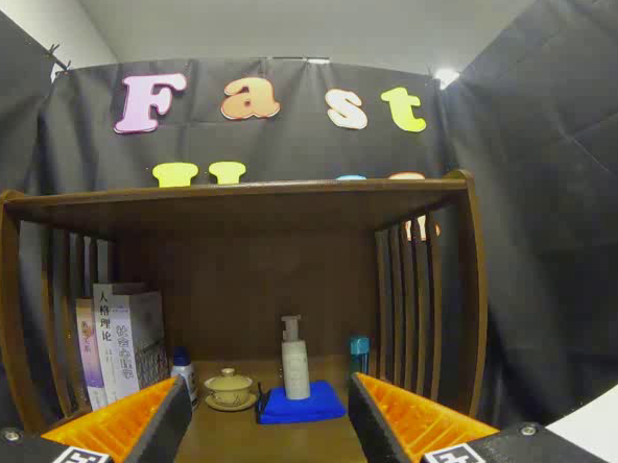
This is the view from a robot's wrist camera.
- lens-to-teal-capped bottle at pixel <360, 352> distance: 22.2 in
- the spot at <365, 342> camera range: 22.4 in
- the white pump bottle at pixel <296, 361> depth (from camera): 22.0 in
